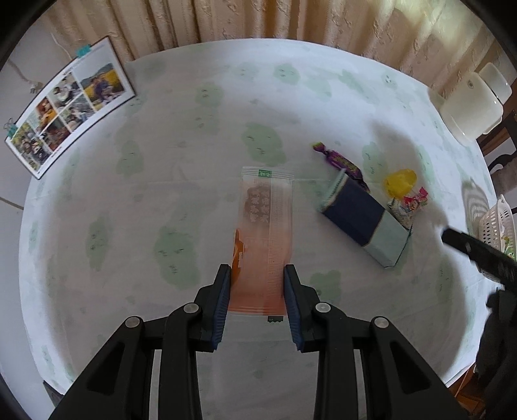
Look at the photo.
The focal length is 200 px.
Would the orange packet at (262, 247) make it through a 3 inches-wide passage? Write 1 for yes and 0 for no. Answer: 1
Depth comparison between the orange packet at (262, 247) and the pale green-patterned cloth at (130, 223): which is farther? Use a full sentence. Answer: As for the orange packet at (262, 247) and the pale green-patterned cloth at (130, 223), the farther away is the pale green-patterned cloth.
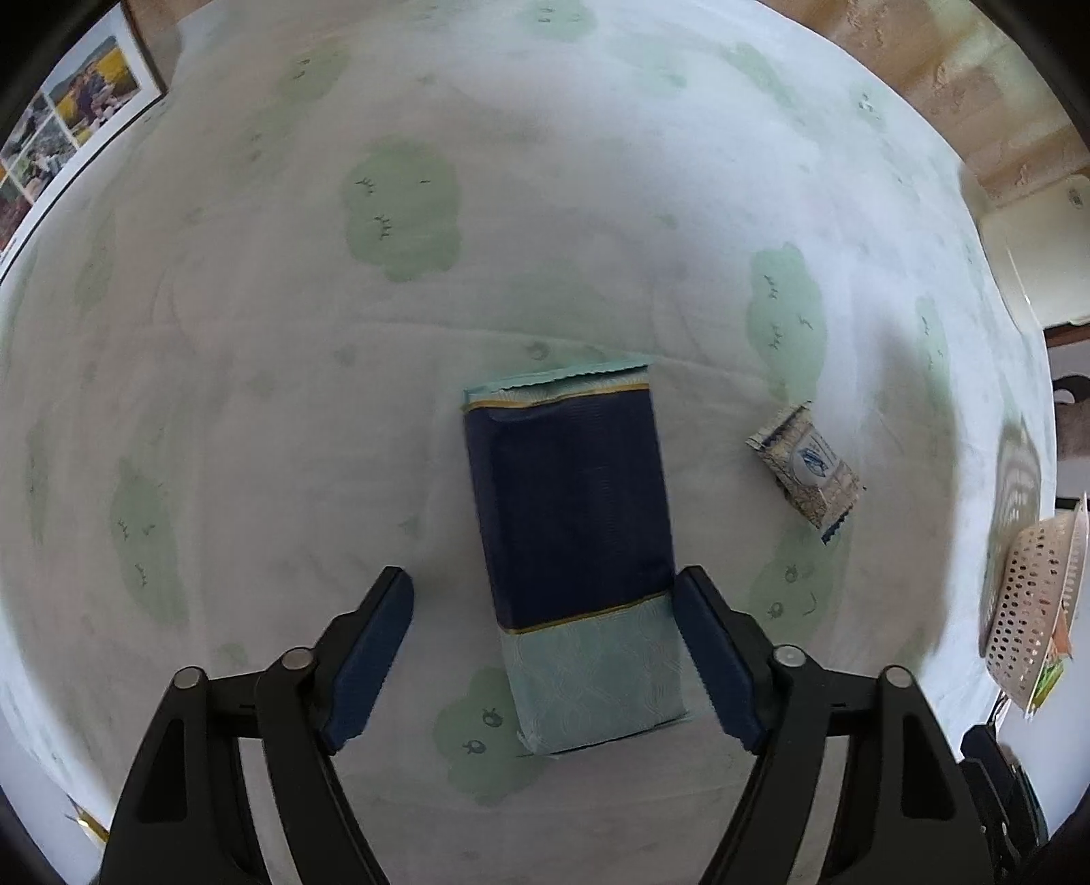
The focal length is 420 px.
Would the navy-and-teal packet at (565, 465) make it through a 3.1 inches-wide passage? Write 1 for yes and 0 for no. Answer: 1
